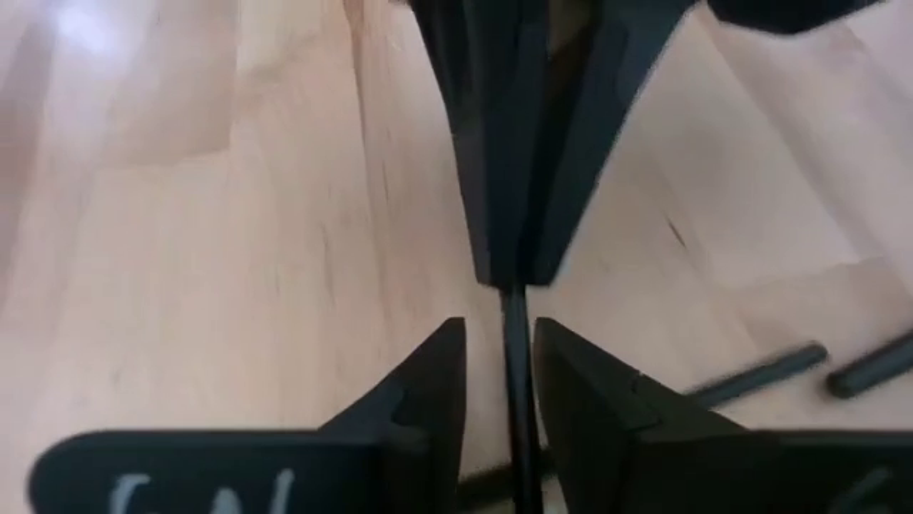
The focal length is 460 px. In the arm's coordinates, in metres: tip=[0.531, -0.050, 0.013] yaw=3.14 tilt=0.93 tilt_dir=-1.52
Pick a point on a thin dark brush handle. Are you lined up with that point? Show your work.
Thin dark brush handle: at (509, 374)
Spot straight below the gripper: (502, 342)
Gap right in the image ≈ 0.002 m
Gap up in the image ≈ -0.005 m
Image right, in the arm's axes = (cos(yaw), sin(yaw)) = (cos(3.14), sin(3.14)) = (-1.000, 0.002)
Image up, in the arm's axes = (-sin(yaw), cos(yaw)) = (-0.002, -1.000)
Move = gap right × image right + gap up × image up = 0.002 × (-1.000, 0.002) + (-0.005) × (-0.002, -1.000) = (-0.002, 0.005) m
New position = tip + move = (0.531, -0.050) + (-0.002, 0.005) = (0.529, -0.045) m
Distance to move = √((-0.002)² + 0.005²) = 0.005 m
Lined up (within 0.02 m)? 0.005 < 0.02, so yes
